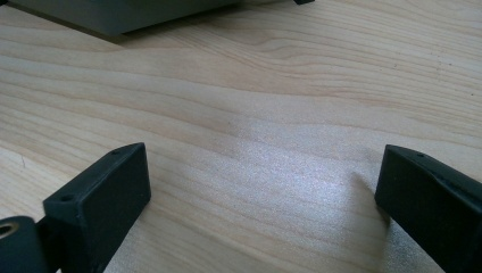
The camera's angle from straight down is 28 deg.
